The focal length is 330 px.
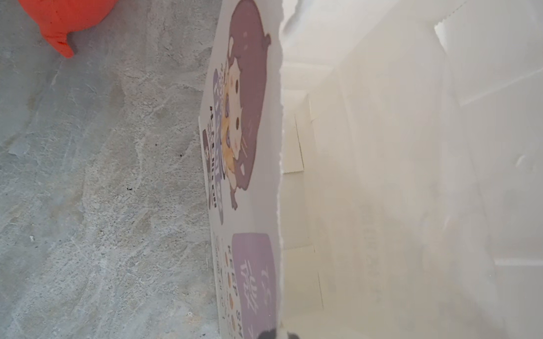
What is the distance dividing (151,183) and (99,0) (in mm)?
170

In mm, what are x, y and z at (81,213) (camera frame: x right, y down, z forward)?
(-177, 37, 312)

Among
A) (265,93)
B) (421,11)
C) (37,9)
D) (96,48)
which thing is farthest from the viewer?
(96,48)

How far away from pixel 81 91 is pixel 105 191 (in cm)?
9.6

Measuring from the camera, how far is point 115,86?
1.103 ft

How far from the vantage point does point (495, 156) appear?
6.86 inches

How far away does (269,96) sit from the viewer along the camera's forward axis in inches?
3.89

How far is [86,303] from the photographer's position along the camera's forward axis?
0.995 ft

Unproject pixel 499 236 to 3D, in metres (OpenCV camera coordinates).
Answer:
(0.122, 0.033, 0.178)

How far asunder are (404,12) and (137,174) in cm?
26.8

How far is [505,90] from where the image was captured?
0.166 meters

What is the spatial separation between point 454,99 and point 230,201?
138 mm

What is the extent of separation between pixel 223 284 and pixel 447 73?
0.184 metres

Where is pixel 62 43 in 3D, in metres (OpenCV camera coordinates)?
(-0.199, -0.113, 0.315)

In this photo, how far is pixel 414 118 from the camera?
0.215 metres

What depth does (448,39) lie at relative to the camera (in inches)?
7.35

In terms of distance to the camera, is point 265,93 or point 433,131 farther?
point 433,131

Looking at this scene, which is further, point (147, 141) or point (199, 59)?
point (199, 59)

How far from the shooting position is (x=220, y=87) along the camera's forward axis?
15.9 centimetres

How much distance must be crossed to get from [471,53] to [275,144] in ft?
0.467

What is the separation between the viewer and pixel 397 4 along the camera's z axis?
203 mm

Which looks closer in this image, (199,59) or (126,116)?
(126,116)

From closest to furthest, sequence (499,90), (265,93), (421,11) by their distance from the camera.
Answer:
1. (265,93)
2. (499,90)
3. (421,11)
